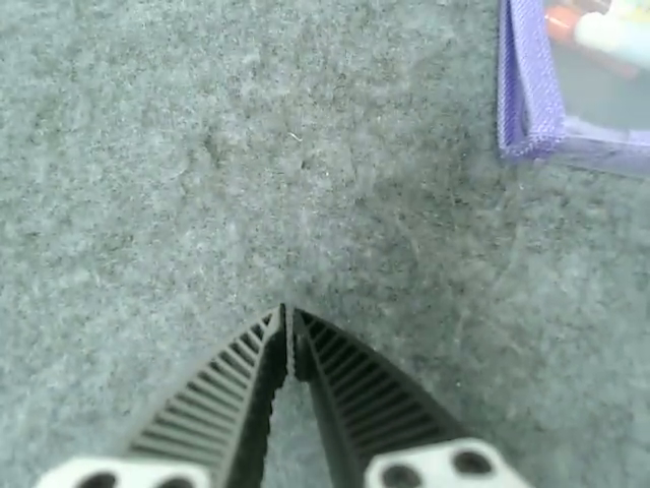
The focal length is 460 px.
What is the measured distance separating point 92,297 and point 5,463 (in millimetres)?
56

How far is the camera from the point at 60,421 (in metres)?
0.145

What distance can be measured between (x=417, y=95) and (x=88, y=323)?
0.145 metres

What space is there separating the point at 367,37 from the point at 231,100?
0.199 ft

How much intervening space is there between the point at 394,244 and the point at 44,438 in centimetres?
12.9

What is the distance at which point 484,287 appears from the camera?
6.17 inches

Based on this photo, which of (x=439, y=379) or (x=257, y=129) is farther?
(x=257, y=129)

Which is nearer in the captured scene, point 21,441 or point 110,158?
point 21,441

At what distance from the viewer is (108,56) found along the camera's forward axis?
18.4cm

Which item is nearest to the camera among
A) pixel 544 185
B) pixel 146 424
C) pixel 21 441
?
pixel 146 424

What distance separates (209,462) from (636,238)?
0.519 feet

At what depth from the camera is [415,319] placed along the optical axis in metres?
0.154

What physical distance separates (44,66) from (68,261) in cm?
8.3

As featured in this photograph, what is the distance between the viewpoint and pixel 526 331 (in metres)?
0.152

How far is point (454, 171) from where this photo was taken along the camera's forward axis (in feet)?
0.554

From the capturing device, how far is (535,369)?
0.149 metres

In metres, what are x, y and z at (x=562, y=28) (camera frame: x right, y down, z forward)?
(0.091, -0.082, 0.176)

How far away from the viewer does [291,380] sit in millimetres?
148

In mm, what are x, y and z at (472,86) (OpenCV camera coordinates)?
(58, -61, 179)

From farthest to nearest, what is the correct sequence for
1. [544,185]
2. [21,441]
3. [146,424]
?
[544,185] → [21,441] → [146,424]

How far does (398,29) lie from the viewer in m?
0.187

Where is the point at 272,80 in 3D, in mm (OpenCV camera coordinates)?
(-20, -64, 180)
